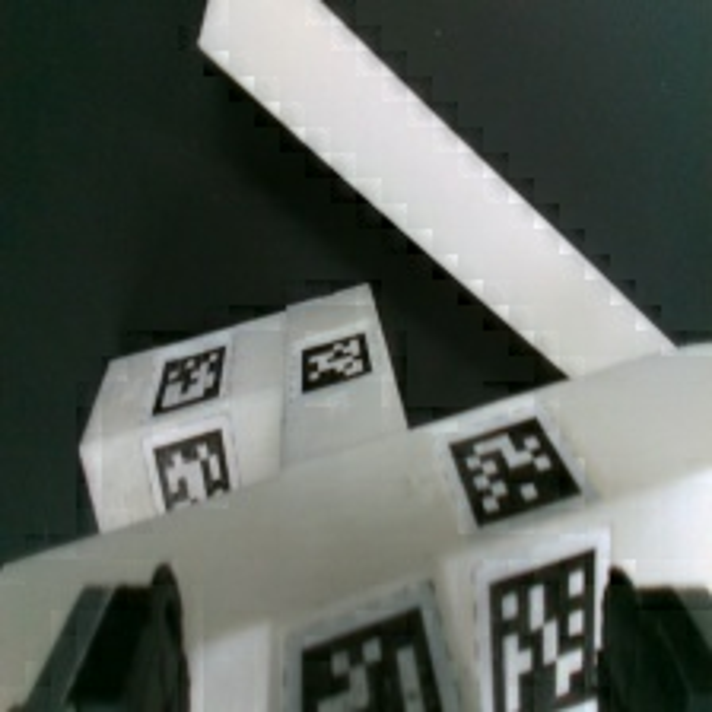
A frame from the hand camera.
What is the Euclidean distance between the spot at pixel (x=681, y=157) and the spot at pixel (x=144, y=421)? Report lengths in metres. around 0.189 metres
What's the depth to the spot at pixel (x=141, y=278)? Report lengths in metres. around 0.172 metres
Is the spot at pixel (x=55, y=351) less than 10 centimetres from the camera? nope
